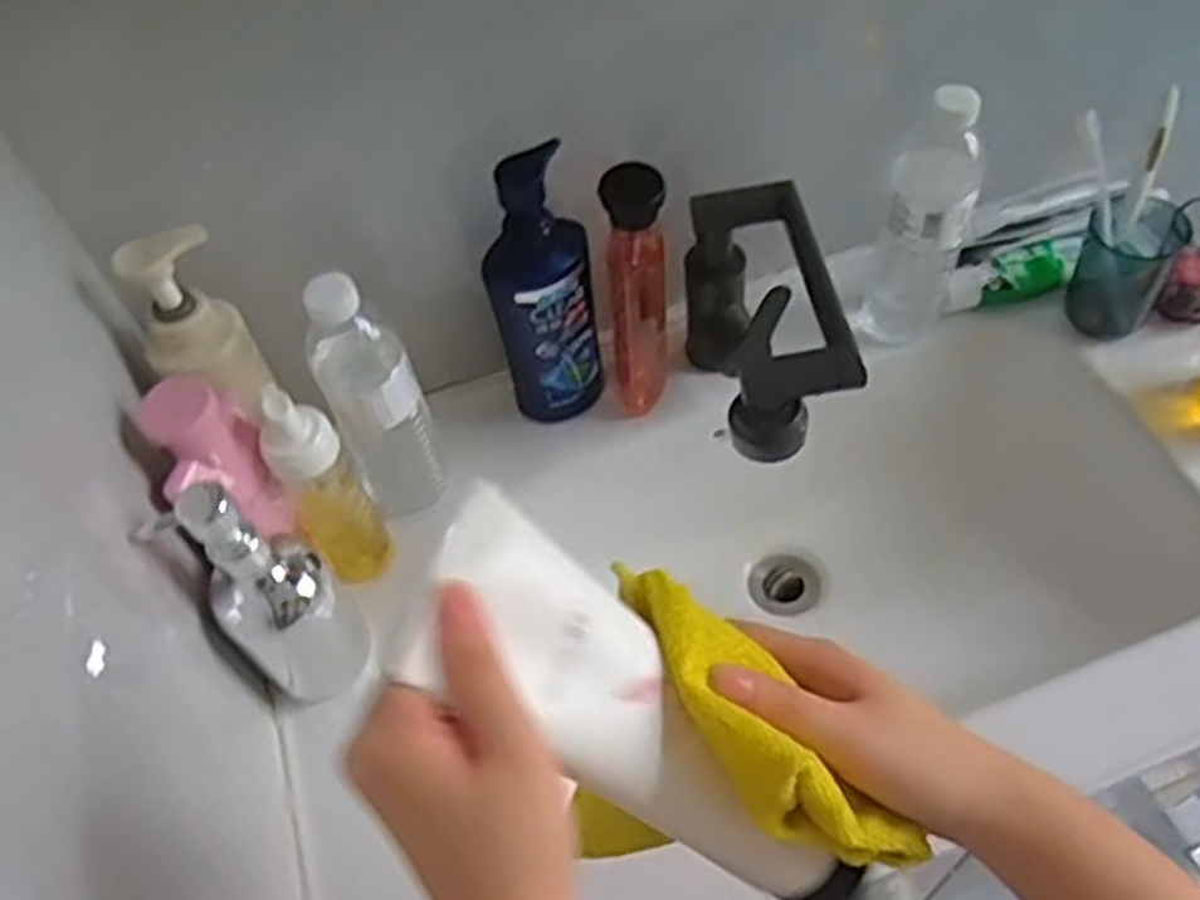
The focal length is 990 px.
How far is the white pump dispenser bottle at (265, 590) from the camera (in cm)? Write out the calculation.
Endpoints: (177, 494), (354, 684)
Actual size ≈ 16.0 cm
Size in pixels = √((354 - 177)² + (684 - 494)²) = 260 px
Distance from the camera = focal length × actual size / size in pixels = 990 × 16.0 / 260 = 60.9 cm
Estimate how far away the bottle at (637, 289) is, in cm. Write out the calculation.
Endpoints: (630, 161), (635, 416)
Actual size ≈ 19.3 cm
Size in pixels = √((635 - 630)² + (416 - 161)²) = 255 px
Distance from the camera = focal length × actual size / size in pixels = 990 × 19.3 / 255 = 74.9 cm
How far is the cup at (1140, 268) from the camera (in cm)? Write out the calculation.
Endpoints: (1151, 197), (1104, 340)
Actual size ≈ 12.3 cm
Size in pixels = √((1151 - 1104)² + (340 - 197)²) = 151 px
Distance from the camera = focal length × actual size / size in pixels = 990 × 12.3 / 151 = 80.6 cm
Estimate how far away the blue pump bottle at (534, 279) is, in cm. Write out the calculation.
Endpoints: (504, 157), (576, 415)
Actual size ≈ 19.7 cm
Size in pixels = √((576 - 504)² + (415 - 157)²) = 268 px
Distance from the camera = focal length × actual size / size in pixels = 990 × 19.7 / 268 = 72.8 cm
